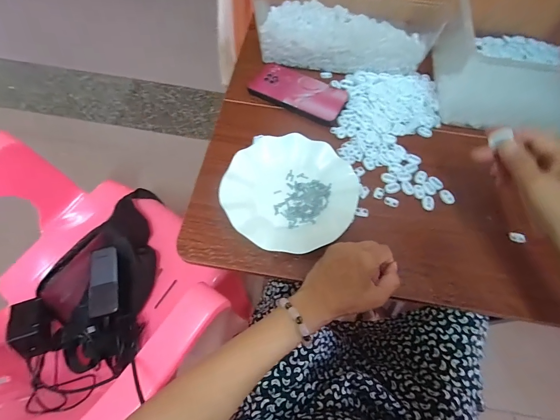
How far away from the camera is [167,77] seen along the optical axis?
175.0 centimetres

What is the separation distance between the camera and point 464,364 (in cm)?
46.2

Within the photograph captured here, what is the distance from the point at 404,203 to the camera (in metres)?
0.462

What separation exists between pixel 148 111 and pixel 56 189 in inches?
25.48

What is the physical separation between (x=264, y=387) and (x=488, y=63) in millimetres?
536

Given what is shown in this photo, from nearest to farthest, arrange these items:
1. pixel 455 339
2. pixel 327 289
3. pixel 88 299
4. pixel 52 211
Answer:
pixel 327 289
pixel 455 339
pixel 88 299
pixel 52 211

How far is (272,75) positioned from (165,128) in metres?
0.733

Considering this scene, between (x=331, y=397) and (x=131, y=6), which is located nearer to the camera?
(x=331, y=397)

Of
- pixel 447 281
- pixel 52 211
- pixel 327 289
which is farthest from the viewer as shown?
pixel 52 211

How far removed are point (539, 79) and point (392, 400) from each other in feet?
1.568

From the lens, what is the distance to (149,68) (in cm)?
171.1

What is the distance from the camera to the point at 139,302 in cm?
59.3

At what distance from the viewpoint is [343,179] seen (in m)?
0.458

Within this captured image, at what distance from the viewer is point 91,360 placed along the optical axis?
562 mm

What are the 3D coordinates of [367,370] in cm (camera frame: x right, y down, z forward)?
(14.2, 25.9, 50.6)

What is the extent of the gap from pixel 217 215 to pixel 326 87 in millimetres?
294

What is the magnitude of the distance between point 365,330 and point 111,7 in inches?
73.51

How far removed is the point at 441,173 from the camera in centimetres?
49.2

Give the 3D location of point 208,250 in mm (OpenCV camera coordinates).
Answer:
(-97, 56, 425)

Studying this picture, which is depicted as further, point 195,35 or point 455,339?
point 195,35

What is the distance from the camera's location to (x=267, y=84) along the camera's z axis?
1.779 ft

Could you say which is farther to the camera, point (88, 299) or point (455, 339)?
point (88, 299)

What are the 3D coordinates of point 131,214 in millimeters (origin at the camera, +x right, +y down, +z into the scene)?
(-302, 9, 636)
